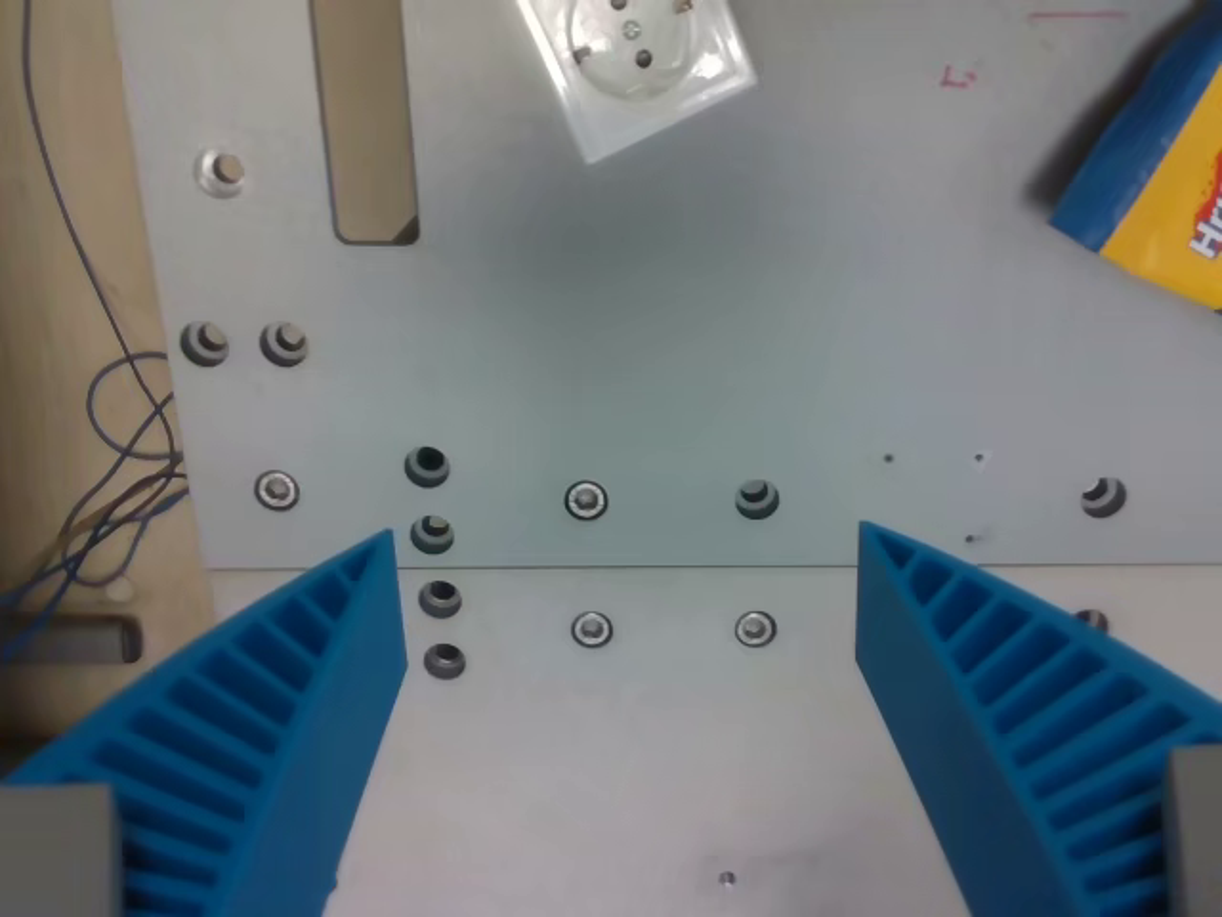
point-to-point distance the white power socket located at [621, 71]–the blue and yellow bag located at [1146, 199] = 182 mm
